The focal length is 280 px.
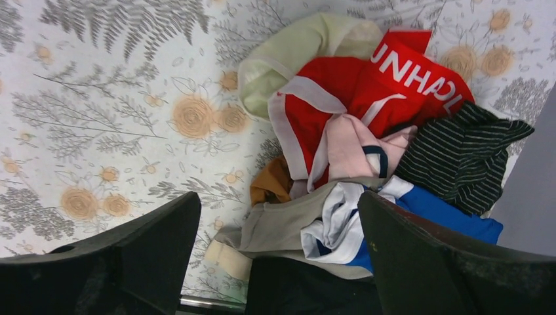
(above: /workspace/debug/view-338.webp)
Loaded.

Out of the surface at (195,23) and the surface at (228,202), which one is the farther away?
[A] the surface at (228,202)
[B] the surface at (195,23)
A
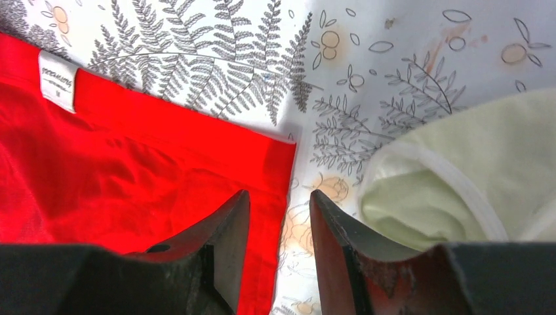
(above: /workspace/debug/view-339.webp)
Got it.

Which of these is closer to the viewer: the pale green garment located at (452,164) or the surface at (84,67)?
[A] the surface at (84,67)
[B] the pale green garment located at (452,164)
B
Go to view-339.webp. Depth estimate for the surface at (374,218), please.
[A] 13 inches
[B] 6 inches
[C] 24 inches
B
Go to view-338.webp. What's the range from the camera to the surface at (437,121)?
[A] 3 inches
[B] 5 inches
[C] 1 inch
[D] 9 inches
D
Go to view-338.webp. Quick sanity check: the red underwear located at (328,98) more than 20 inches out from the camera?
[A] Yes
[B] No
B
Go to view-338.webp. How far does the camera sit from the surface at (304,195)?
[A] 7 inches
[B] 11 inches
B
